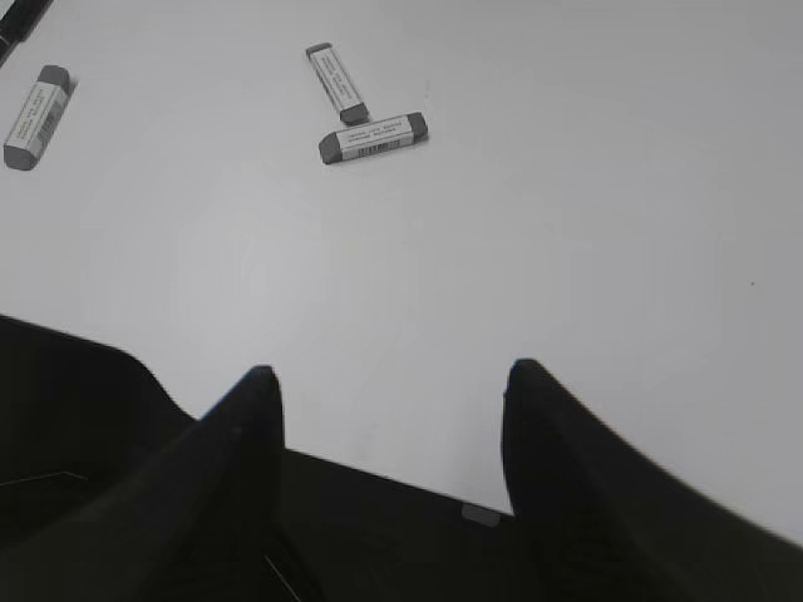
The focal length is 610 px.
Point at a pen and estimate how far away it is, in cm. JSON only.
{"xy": [18, 21], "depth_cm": 38.0}
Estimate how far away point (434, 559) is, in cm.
30.5
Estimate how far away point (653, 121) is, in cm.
38.9
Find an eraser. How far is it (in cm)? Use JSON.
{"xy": [403, 131], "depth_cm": 36.5}
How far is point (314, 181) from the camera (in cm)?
36.1
